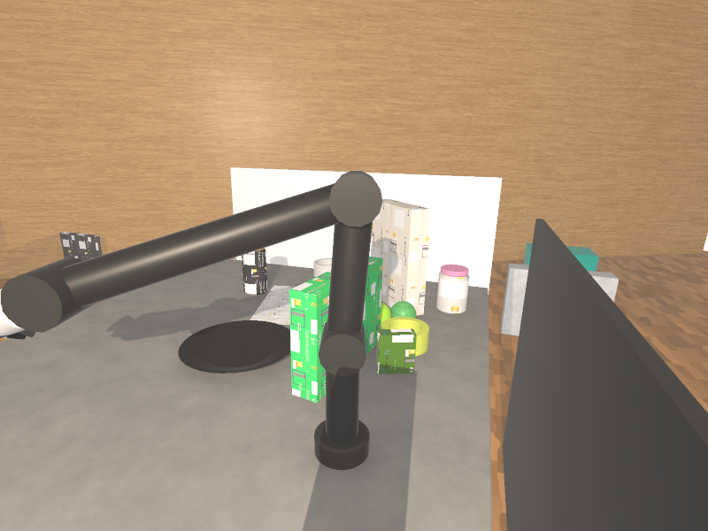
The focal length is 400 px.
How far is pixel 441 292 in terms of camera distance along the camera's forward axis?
110.9cm

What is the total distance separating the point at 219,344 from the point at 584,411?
2.337ft

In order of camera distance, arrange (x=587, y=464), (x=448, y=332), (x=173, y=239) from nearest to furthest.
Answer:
(x=173, y=239) → (x=587, y=464) → (x=448, y=332)

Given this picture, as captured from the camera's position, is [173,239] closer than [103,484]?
Yes

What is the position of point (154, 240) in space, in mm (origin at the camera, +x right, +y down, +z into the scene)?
(-221, -28, 446)

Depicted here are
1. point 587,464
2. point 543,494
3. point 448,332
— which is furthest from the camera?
point 448,332

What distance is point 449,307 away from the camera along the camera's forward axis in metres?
1.10

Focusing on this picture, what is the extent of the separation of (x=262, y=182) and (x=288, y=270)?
42.2cm

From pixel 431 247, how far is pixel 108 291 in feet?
4.01

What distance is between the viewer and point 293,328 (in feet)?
2.28

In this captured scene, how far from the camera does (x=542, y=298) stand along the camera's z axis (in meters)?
0.98

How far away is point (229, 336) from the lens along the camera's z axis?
94.2cm

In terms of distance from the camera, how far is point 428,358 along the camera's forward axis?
0.87m

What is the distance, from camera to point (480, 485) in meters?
0.55

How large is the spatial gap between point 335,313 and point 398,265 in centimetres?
58.8

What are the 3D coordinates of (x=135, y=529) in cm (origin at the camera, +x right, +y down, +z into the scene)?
(-25.5, 30.9, 47.2)

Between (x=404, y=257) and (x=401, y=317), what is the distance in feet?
0.56

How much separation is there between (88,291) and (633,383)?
1.885ft

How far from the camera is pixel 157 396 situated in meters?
0.72

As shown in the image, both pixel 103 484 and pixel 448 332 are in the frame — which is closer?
pixel 103 484

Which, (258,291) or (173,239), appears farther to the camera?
(258,291)

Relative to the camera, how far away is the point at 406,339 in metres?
0.79

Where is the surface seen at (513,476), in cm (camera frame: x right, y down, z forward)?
(45.2, 59.8, 114.2)
